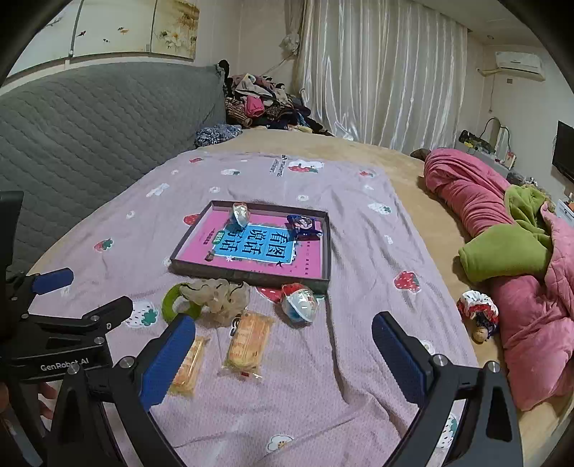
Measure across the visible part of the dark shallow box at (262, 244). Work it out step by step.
Real size ≈ 32.0 cm
Endpoints: (183, 235), (331, 253)
Size in pixels = √((331 − 183)² + (253 − 235)²) = 149 px
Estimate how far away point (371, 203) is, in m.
0.638
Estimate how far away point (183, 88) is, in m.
0.953
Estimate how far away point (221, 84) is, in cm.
136.4
